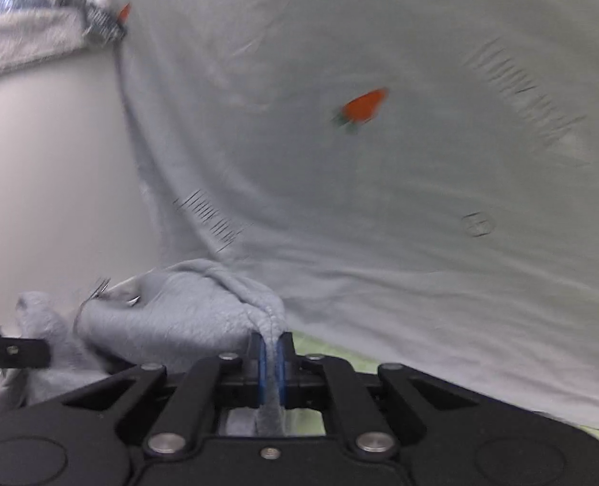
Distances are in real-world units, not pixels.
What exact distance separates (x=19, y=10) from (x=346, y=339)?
0.780 metres

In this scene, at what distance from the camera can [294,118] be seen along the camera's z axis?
1.321ft

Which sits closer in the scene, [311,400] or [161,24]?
[311,400]

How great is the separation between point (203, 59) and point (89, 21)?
0.293 meters

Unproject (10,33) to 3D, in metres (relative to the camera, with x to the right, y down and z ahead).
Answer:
(-0.482, -0.368, 0.374)

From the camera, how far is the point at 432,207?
37.6cm

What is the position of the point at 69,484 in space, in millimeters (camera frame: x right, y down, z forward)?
(-35, 37, 37)

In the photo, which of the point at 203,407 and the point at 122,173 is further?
the point at 122,173

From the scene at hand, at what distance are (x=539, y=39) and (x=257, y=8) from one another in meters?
0.296

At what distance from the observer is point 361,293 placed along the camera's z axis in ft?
1.534

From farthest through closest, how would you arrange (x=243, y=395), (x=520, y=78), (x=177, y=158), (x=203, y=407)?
(x=177, y=158), (x=520, y=78), (x=243, y=395), (x=203, y=407)

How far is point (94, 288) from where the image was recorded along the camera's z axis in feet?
1.805

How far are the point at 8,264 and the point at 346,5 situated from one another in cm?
58.1

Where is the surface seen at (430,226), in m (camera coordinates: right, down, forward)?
(0.151, -0.019, 0.390)

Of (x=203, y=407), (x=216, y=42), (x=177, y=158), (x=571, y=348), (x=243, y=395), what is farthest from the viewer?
(x=177, y=158)

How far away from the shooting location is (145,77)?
0.510m

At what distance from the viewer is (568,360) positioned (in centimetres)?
31.6

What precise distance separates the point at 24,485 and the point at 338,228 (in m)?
0.445

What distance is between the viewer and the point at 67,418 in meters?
0.053

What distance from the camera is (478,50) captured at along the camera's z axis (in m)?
0.257

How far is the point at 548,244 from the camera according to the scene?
12.20 inches

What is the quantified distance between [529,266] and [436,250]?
0.377ft

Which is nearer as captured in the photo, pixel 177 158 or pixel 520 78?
pixel 520 78
